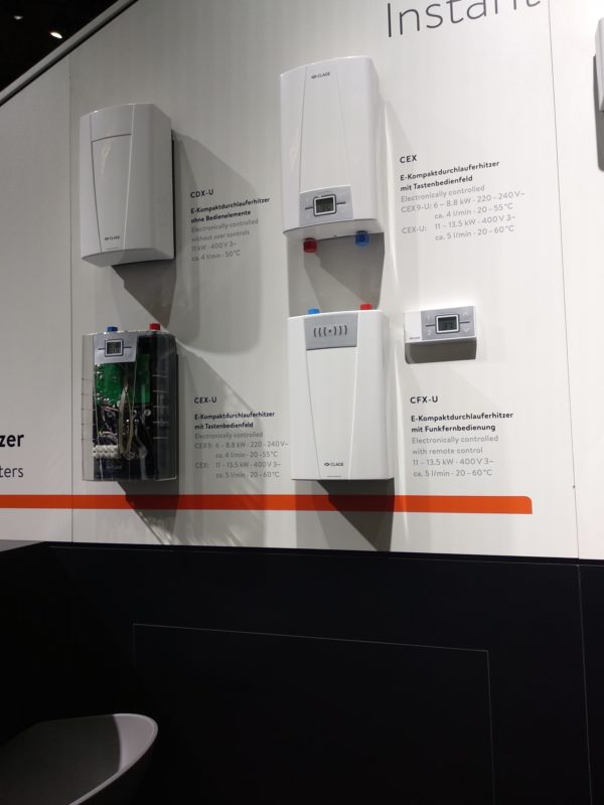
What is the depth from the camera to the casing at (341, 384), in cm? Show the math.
Edge pixels: (338, 311), (342, 480)
Physical span across the view: about 30.8 cm
Span in pixels = sqrt((342 - 338)^2 + (480 - 311)^2) = 169 px
Focal length: about 600 px
Distance = focal length * physical span / span in pixels = 600 * 30.8 / 169 = 109.3 cm
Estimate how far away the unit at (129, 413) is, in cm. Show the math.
Edge pixels: (130, 331), (129, 481)
Physical span across the view: about 30.7 cm
Span in pixels = sqrt((130 - 129)^2 + (481 - 331)^2) = 150 px
Distance = focal length * physical span / span in pixels = 600 * 30.7 / 150 = 122.8 cm
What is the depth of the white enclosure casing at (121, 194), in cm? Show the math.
Edge pixels: (124, 105), (127, 264)
Physical span across the view: about 33.2 cm
Span in pixels = sqrt((127 - 124)^2 + (264 - 105)^2) = 159 px
Distance = focal length * physical span / span in pixels = 600 * 33.2 / 159 = 125.3 cm
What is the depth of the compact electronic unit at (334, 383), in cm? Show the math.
Edge pixels: (338, 312), (343, 480)
Physical span across the view: about 30.9 cm
Span in pixels = sqrt((343 - 338)^2 + (480 - 312)^2) = 168 px
Distance = focal length * physical span / span in pixels = 600 * 30.9 / 168 = 110.4 cm
